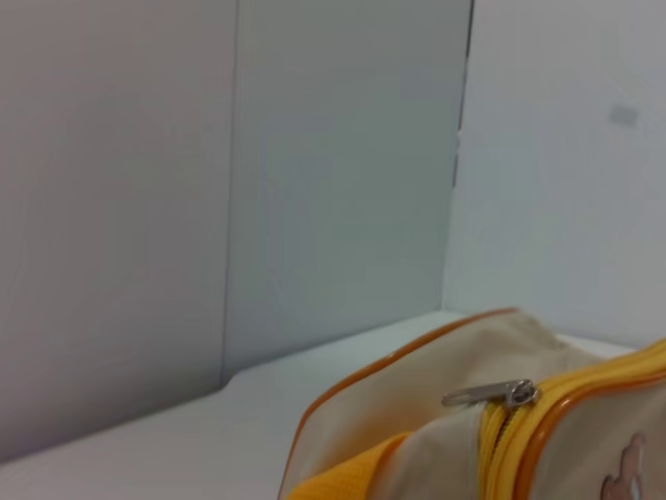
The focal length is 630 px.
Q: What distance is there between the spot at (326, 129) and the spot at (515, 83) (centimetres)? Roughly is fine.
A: 32 cm
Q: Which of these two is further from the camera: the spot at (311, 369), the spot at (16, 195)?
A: the spot at (311, 369)
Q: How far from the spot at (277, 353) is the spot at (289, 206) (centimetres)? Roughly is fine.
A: 14 cm
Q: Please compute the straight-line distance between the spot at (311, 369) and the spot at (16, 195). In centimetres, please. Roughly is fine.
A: 30 cm
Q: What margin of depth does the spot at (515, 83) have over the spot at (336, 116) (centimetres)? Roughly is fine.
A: 17 cm
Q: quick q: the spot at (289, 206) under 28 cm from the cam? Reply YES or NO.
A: NO
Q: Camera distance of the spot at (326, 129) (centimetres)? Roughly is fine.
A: 63 cm
